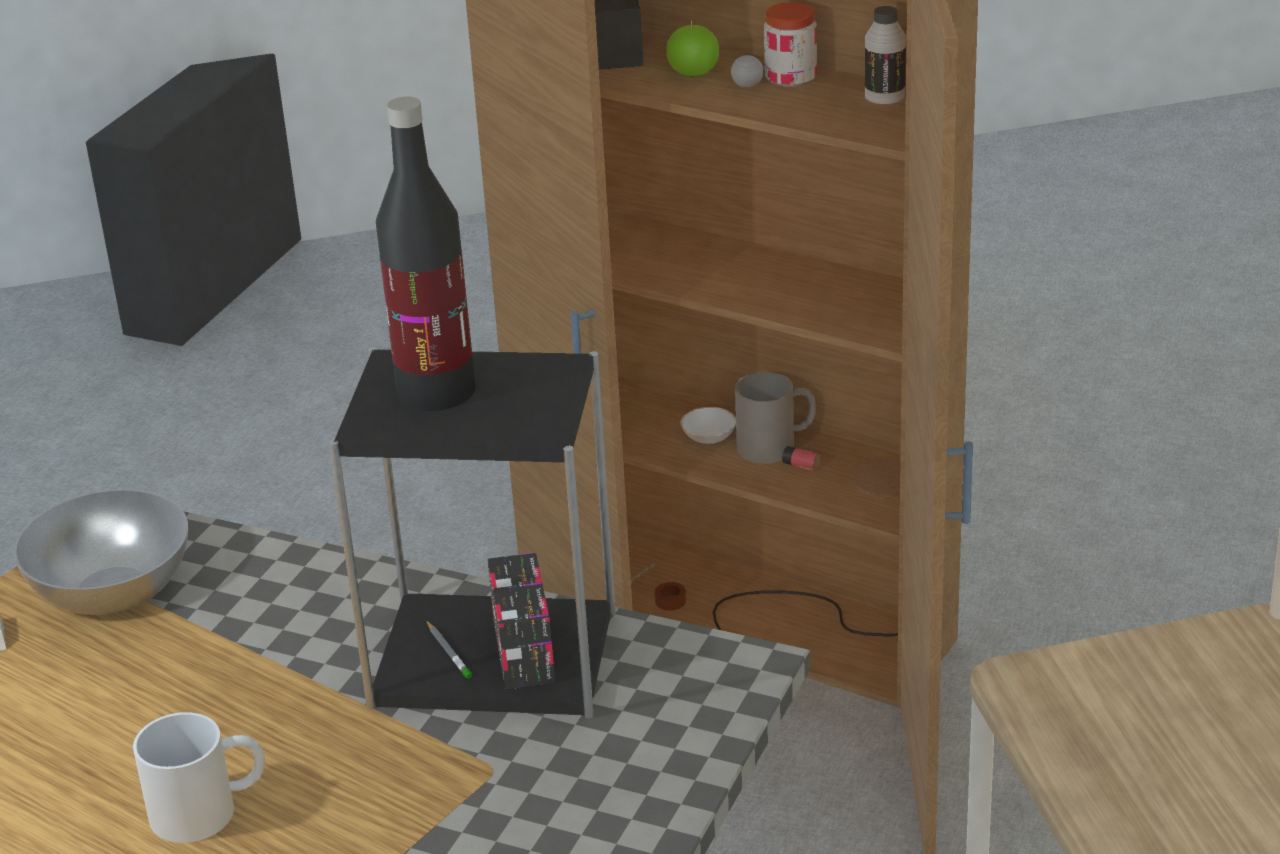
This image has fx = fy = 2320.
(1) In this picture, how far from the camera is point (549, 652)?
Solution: 2.31m
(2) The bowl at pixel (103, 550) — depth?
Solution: 2.57m
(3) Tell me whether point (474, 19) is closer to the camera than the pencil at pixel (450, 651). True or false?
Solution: False
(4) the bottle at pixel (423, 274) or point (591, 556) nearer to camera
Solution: The bottle at pixel (423, 274)
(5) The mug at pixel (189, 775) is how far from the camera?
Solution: 2.14m
